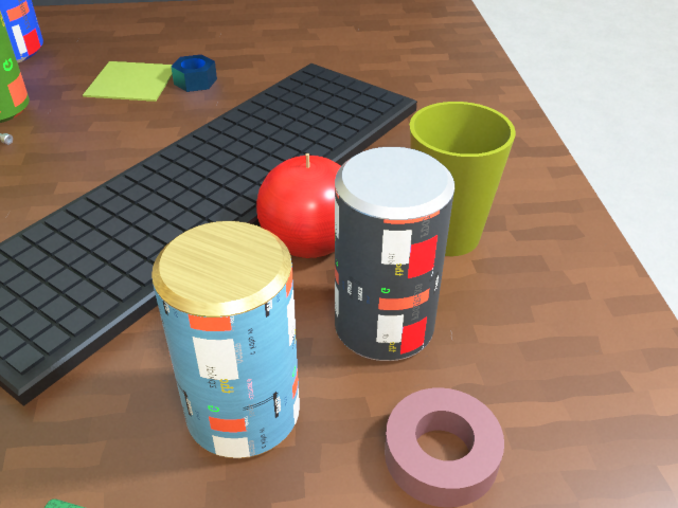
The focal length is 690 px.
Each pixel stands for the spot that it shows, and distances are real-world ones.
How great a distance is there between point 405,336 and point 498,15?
2.447 m

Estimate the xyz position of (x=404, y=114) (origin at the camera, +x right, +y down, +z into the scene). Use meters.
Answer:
(0.061, -0.131, 0.653)

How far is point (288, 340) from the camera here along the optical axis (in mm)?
349

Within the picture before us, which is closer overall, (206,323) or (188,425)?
(206,323)

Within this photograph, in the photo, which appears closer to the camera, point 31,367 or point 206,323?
point 206,323

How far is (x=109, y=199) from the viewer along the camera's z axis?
53.9cm

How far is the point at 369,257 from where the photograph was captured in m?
0.381

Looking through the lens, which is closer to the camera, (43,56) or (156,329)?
(156,329)

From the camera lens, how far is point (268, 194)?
1.565 ft

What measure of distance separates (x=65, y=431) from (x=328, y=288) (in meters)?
0.192

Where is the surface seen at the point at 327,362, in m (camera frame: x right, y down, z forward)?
(-0.007, 0.069, 0.439)

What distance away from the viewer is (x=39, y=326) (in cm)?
43.8

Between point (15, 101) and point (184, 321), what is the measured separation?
443 mm

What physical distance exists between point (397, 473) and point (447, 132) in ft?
0.828

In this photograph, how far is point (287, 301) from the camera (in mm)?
332

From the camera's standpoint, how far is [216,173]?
564mm

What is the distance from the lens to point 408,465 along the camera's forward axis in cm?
36.3
